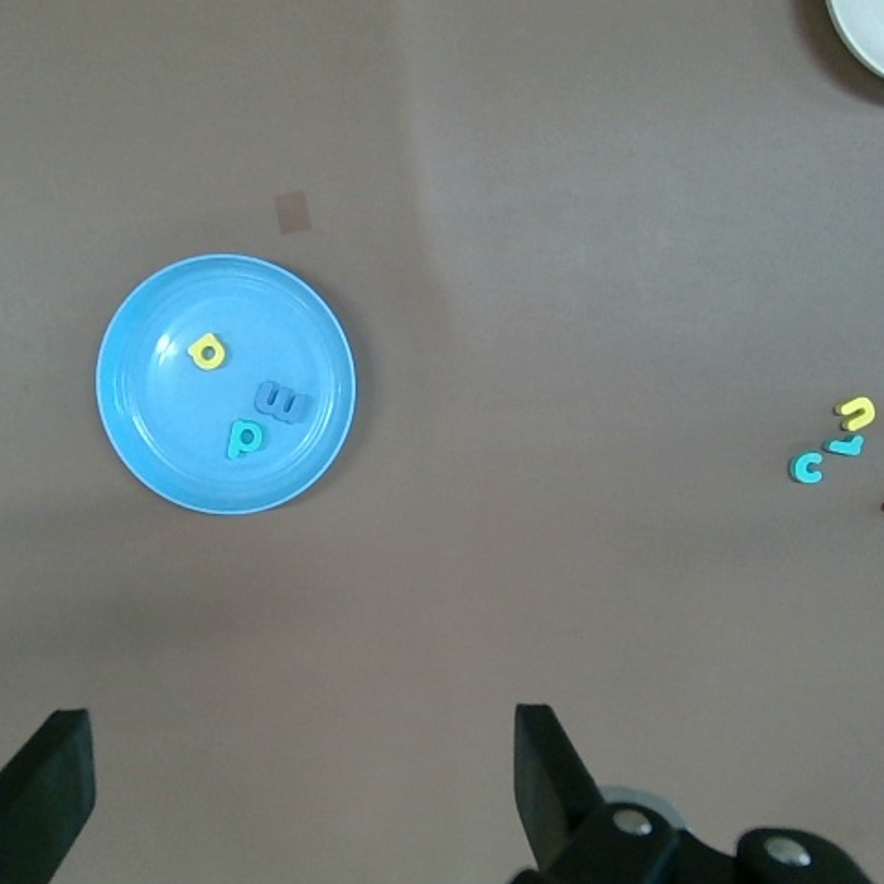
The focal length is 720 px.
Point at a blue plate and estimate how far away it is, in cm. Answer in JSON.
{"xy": [225, 367], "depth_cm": 56.1}
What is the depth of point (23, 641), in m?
0.597
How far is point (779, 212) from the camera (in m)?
0.549
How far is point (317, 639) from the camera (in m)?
0.597
